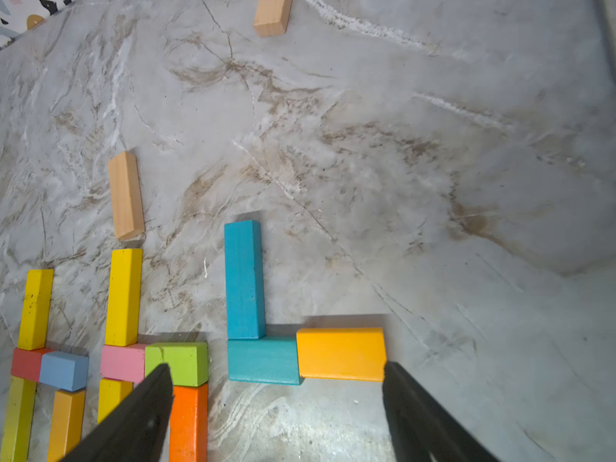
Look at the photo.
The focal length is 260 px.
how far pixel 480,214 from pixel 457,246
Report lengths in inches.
Approximately 1.0 in.
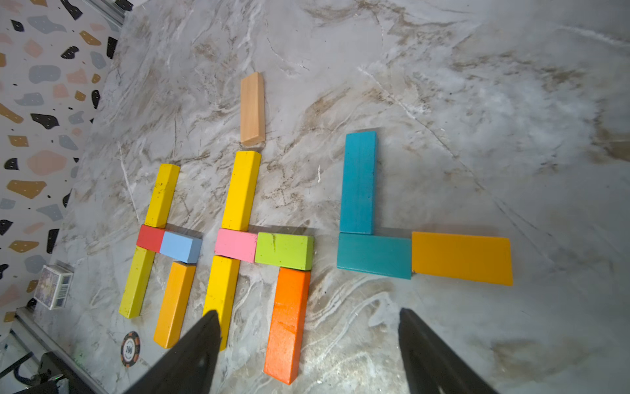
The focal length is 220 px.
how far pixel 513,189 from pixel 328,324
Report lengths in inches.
Approximately 7.1 in.
